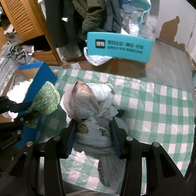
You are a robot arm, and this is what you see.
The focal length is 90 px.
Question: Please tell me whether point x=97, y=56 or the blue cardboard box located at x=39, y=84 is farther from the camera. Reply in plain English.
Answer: In terms of distance to the camera, between point x=97, y=56 and the blue cardboard box located at x=39, y=84 the larger belongs to point x=97, y=56.

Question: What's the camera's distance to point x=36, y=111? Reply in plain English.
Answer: The z-distance from the camera to point x=36, y=111 is 6.0 inches.

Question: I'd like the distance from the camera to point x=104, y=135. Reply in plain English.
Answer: Point x=104, y=135 appears at a camera distance of 3.7 inches.

